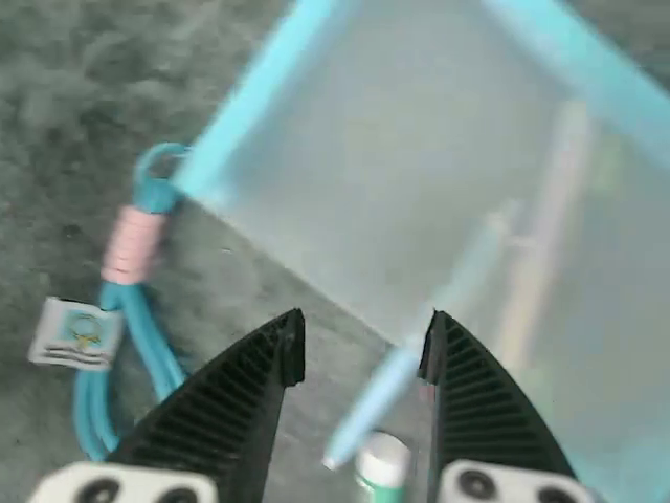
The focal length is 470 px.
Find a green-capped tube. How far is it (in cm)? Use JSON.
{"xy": [382, 461], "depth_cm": 21.6}
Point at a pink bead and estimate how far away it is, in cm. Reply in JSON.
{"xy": [134, 241], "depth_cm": 19.3}
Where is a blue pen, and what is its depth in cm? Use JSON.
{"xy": [382, 402], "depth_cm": 21.5}
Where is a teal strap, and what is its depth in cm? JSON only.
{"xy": [92, 410], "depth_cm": 21.3}
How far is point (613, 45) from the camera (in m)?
0.183
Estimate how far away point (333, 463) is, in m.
0.223
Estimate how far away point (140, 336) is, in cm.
20.2
